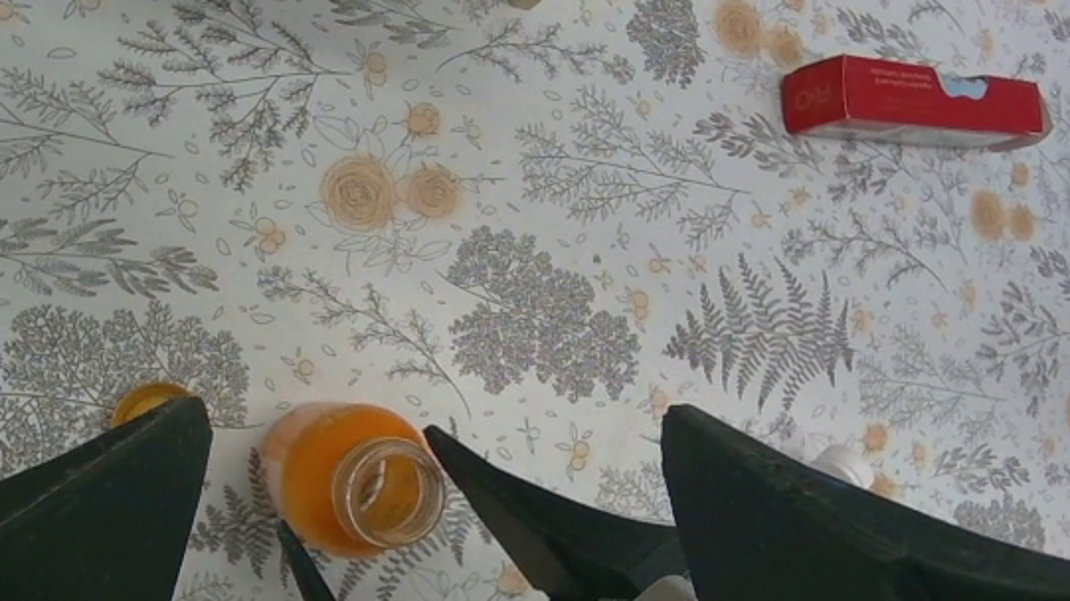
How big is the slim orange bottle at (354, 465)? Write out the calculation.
Real size ≈ 5.9 cm
Edge pixels: (354, 404), (354, 556)
Apparent size = 556 - 404 = 152 px
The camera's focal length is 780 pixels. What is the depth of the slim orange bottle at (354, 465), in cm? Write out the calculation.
Distance from the camera = focal length · real size / apparent size = 780 · 5.9 / 152 = 30.3 cm
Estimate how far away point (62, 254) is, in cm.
34.5
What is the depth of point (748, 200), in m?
0.50
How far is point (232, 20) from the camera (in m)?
0.38
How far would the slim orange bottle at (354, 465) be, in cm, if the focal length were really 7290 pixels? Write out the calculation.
Distance from the camera = focal length · real size / apparent size = 7290 · 5.9 / 152 = 283.0 cm
